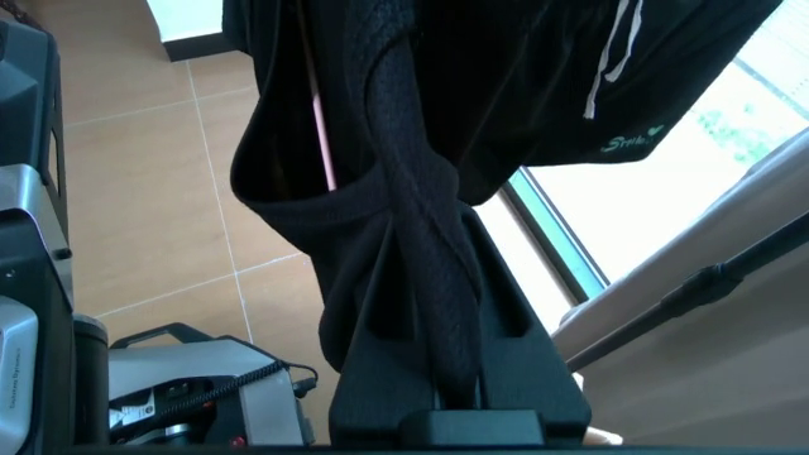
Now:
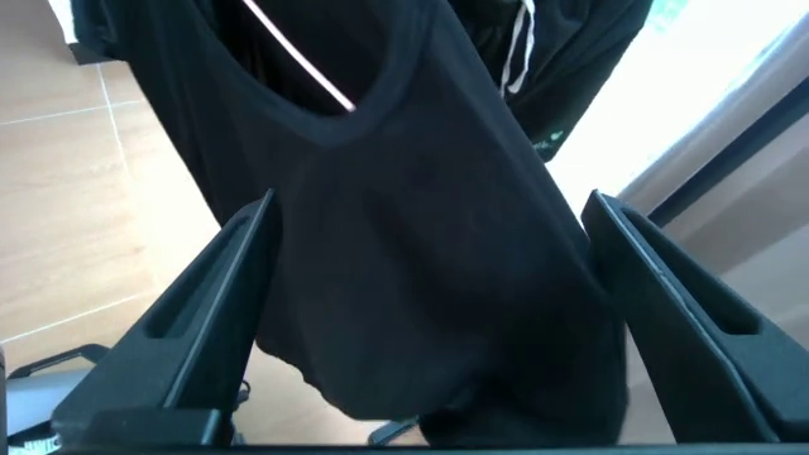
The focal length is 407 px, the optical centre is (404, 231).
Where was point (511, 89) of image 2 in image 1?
[608, 77]
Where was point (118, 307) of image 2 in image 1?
[200, 289]
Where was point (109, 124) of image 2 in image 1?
[195, 117]
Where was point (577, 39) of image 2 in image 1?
[696, 18]
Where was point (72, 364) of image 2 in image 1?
[163, 340]
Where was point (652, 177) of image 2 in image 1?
[783, 177]
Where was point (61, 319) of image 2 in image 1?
[152, 297]
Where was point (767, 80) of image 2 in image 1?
out of view
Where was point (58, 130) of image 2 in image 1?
[153, 123]
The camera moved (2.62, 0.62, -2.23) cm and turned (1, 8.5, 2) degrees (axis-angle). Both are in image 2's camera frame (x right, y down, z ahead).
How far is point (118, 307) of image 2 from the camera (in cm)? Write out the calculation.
In image 1: (200, 289)
Lens distortion: small
With the camera's turn undone = (200, 289) rotated by (-1, -8.5, -2) degrees = (120, 311)
Shift in y = 311 - 307 = 4 px, too small to triangulate
Depth by eye: about 113.2 cm
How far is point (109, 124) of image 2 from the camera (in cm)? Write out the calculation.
In image 1: (195, 117)
Lens distortion: small
With the camera's turn undone = (195, 117) rotated by (-1, -8.5, -2) degrees = (109, 123)
Shift in y = 123 - 124 = -1 px, too small to triangulate
Depth by eye: about 147.1 cm
